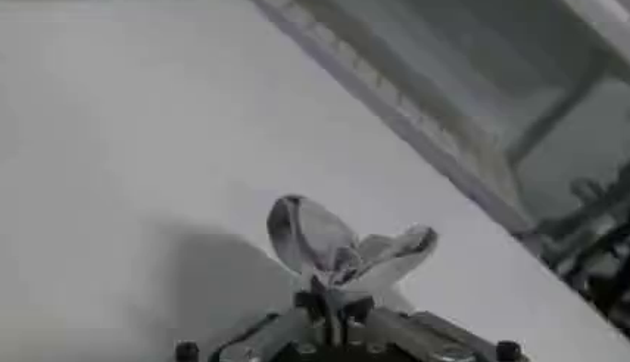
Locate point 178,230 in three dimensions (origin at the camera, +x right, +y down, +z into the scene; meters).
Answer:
(-0.072, 0.026, 0.256)

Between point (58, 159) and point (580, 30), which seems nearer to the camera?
point (58, 159)

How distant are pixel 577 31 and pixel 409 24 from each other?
0.395m

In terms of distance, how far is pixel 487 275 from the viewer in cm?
49.4

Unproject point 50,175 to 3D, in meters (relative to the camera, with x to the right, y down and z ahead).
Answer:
(-0.124, -0.002, 0.224)

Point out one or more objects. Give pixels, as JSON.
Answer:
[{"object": "grey clothes", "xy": [346, 250]}]

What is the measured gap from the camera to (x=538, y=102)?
4.093ft

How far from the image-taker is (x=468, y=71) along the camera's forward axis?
124.6 centimetres

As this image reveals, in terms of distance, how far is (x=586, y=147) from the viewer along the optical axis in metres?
1.271

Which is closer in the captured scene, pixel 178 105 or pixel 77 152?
pixel 77 152

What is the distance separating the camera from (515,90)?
1.246 metres

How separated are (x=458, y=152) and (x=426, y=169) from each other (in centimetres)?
47.7

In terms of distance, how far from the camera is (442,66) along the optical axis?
1254 mm

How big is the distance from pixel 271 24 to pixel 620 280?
0.907 metres

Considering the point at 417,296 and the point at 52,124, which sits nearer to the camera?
the point at 52,124

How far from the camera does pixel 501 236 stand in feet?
1.992

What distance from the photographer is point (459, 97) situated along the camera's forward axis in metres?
1.276

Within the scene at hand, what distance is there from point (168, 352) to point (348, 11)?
115.1 centimetres
